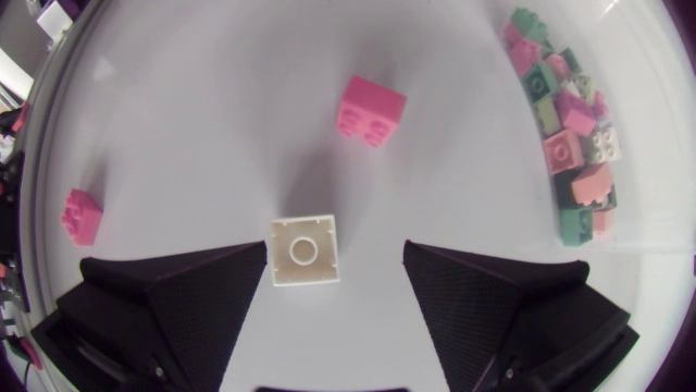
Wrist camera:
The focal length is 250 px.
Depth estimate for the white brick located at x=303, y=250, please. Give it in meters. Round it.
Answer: 0.11
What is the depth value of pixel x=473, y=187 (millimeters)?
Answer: 151
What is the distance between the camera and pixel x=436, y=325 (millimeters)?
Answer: 73
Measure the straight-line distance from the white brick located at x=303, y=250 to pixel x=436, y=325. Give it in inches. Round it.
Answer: 3
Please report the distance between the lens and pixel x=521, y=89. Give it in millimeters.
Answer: 178
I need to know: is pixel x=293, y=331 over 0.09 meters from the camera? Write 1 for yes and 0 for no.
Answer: 1
